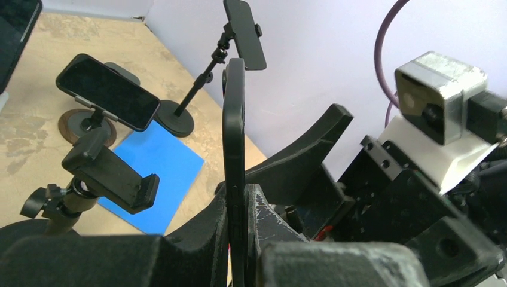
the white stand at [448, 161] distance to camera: 14.0 centimetres.
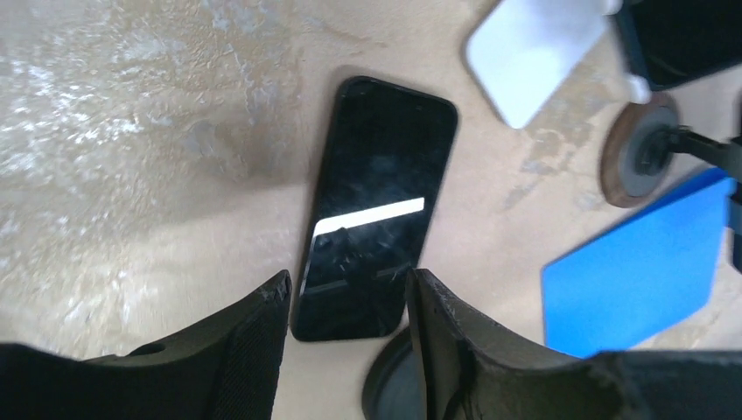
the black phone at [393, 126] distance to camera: 19.1 centimetres.
